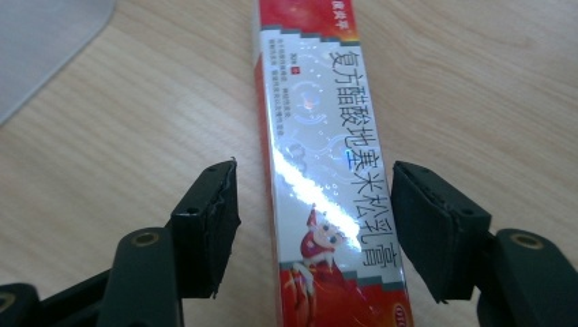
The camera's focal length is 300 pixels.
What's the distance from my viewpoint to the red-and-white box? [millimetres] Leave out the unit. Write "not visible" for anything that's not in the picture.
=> 94
